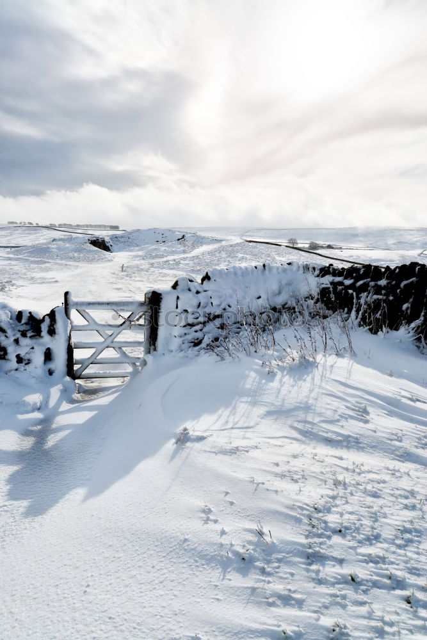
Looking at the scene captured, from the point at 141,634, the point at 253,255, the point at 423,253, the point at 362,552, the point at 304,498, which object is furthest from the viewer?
the point at 423,253

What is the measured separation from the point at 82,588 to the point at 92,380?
4555mm

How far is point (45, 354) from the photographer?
5102mm

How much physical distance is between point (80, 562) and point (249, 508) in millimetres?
1170

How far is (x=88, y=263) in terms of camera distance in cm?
2428

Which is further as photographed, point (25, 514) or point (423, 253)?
point (423, 253)

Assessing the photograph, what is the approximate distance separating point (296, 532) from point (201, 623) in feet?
2.53

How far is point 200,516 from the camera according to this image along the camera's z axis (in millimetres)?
2301

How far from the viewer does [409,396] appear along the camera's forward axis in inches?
160

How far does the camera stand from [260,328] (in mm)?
6473

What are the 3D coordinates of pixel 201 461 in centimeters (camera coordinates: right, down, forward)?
(-10, 129, 290)

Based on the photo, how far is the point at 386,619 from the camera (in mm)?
1607

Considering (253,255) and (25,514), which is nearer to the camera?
(25,514)

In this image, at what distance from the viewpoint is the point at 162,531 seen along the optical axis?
2227 mm

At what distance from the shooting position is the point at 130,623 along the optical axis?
66.3 inches

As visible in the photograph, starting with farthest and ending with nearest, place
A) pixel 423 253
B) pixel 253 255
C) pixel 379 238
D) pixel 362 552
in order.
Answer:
pixel 379 238
pixel 423 253
pixel 253 255
pixel 362 552

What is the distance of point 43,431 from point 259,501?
3038mm

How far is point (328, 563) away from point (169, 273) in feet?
61.8

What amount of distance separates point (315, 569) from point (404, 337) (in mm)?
5622

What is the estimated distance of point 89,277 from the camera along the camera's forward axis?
18203mm

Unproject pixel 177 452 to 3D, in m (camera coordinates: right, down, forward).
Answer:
(-0.35, 1.28, 3.11)

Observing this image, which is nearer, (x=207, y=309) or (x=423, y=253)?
(x=207, y=309)

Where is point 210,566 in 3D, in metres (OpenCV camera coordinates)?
(-0.02, 1.49, 1.94)
